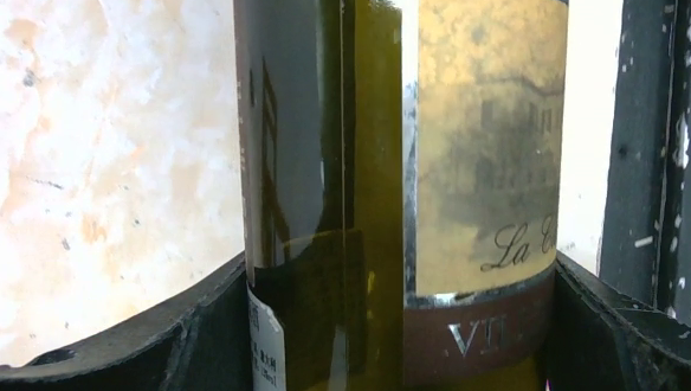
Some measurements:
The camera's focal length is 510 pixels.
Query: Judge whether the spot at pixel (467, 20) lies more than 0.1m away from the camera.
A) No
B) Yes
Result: A
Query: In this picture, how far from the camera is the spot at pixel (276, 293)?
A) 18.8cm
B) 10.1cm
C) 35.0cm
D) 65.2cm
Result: B
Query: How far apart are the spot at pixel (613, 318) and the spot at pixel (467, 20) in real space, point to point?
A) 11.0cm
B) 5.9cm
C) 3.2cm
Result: B
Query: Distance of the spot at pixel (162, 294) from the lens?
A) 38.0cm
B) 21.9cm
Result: B
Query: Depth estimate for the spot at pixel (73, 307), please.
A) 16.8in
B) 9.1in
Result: B
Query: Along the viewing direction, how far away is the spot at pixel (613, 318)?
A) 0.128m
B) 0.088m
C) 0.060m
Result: B
